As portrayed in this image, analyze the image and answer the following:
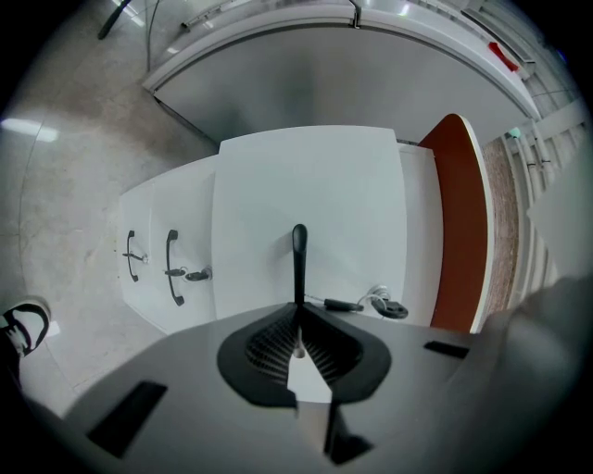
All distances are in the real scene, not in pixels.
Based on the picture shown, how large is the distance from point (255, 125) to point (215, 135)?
210mm

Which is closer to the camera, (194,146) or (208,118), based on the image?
(208,118)

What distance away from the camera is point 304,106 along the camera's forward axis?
1.300 ft

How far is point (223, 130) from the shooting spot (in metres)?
0.503

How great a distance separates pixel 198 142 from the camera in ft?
1.702

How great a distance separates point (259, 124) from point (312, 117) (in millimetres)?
220

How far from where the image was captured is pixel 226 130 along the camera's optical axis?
1.632 feet

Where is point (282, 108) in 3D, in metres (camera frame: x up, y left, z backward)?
(0.463, 0.051, -0.405)

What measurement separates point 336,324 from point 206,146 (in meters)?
0.878

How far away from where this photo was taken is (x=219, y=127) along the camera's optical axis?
0.472m

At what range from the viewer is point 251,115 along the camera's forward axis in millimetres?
429

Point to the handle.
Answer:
(298,255)

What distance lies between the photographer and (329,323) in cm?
7.4

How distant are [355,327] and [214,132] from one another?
79.7 cm

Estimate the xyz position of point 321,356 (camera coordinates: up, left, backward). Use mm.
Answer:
(-82, -17, -76)

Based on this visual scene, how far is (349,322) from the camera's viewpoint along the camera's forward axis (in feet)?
0.234
